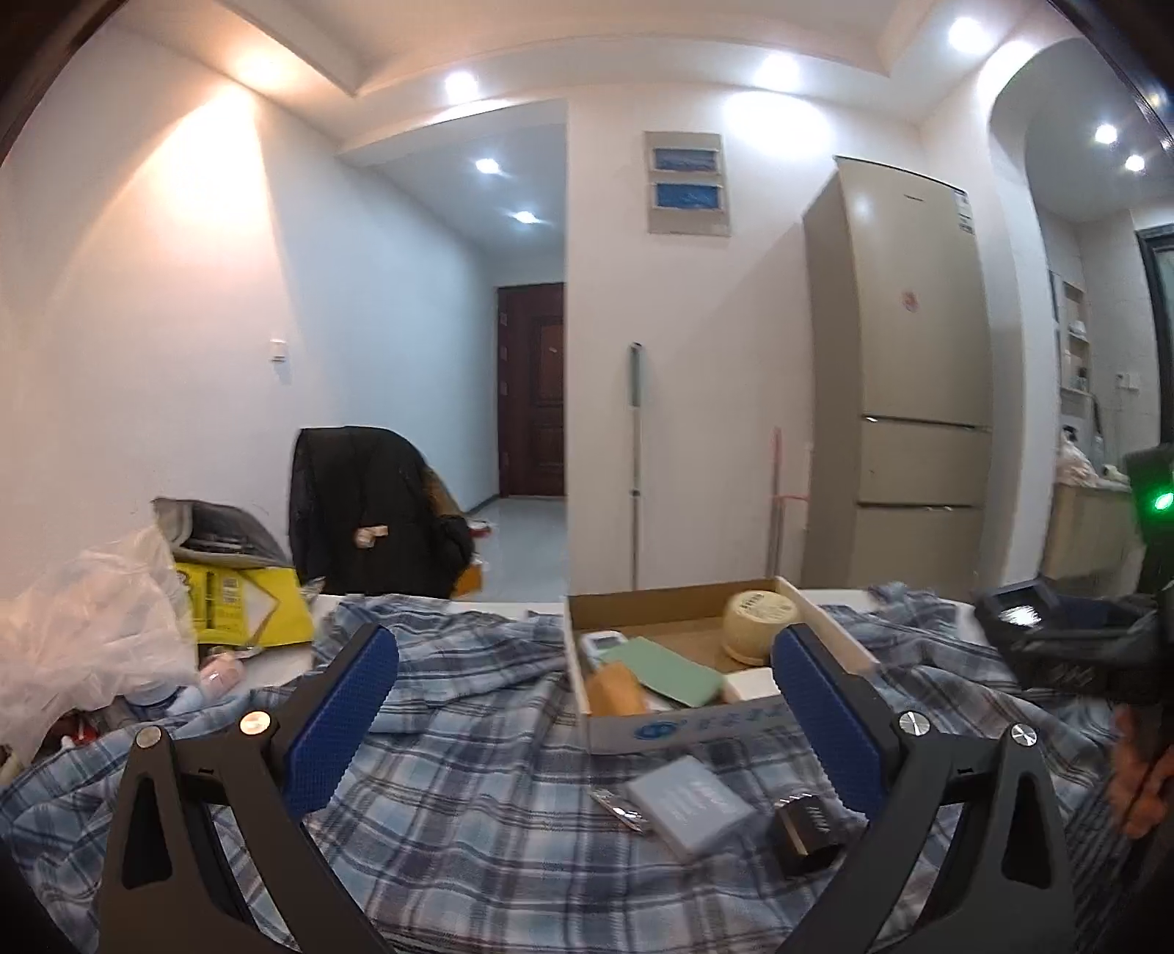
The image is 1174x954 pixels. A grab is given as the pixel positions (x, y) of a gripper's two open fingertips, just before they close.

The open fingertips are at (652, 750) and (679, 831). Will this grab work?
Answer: No

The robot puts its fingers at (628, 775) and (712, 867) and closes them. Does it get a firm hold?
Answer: Yes

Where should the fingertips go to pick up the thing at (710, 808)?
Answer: [[618, 823], [745, 792]]

